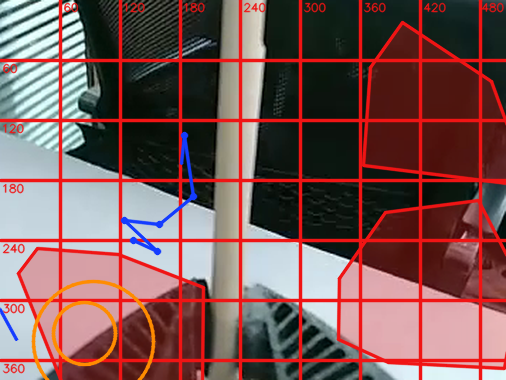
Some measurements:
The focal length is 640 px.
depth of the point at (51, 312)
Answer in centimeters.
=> 42.7 cm
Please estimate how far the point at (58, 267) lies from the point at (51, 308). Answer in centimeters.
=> 4.1 cm
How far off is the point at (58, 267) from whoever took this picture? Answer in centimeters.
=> 46.3 cm
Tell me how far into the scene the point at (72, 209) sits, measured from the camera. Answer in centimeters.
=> 51.4 cm
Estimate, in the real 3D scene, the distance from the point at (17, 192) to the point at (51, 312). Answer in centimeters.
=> 13.9 cm
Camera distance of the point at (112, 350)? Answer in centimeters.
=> 10.7 cm
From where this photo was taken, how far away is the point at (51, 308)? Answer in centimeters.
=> 43.1 cm
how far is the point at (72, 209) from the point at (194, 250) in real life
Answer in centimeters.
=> 10.9 cm
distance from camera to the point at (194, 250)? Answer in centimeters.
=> 48.7 cm
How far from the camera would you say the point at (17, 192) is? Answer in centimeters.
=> 52.5 cm
